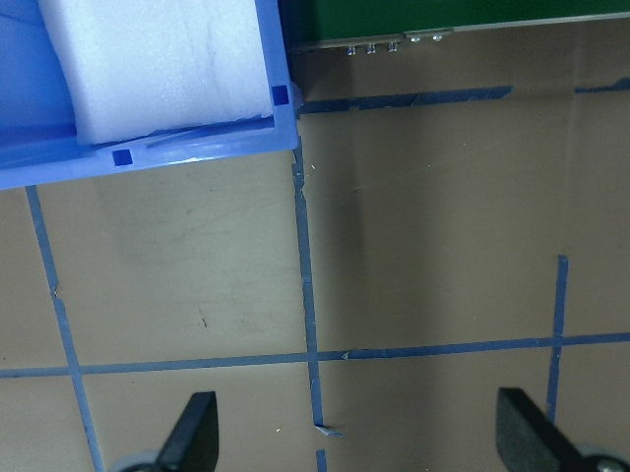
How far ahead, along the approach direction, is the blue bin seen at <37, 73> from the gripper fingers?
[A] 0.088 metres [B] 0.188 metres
B
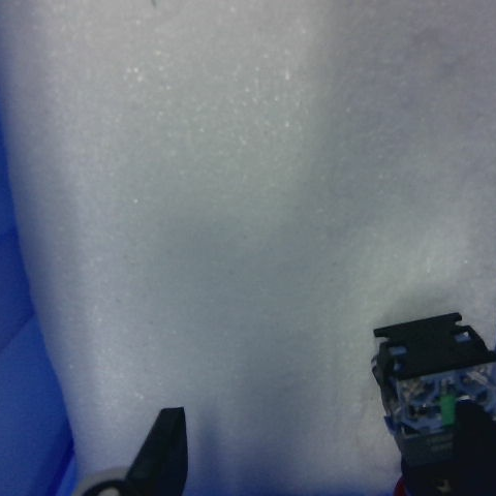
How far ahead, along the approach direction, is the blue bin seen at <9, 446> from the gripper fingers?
0.009 metres
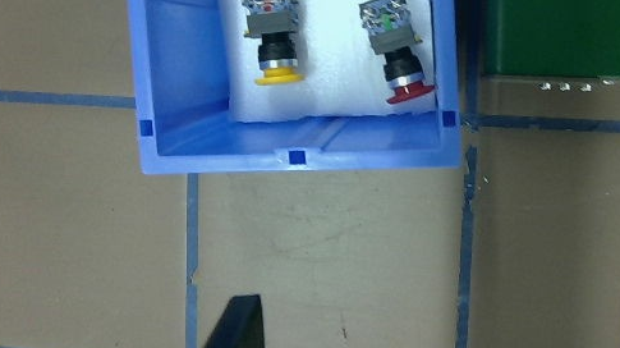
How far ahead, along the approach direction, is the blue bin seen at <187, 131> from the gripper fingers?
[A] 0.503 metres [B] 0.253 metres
B
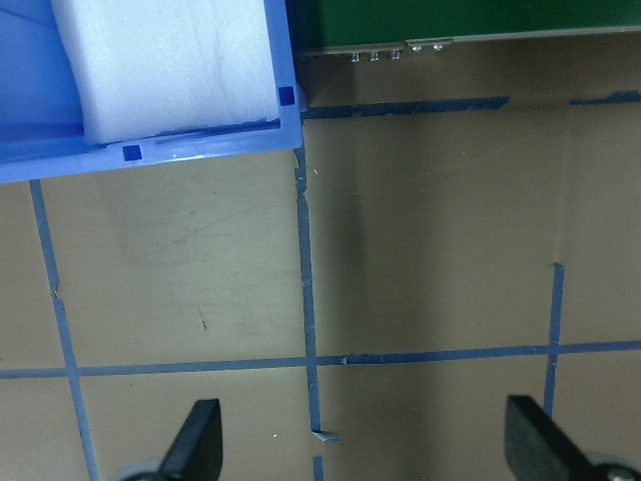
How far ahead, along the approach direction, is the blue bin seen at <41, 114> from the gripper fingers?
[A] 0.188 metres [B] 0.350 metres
A
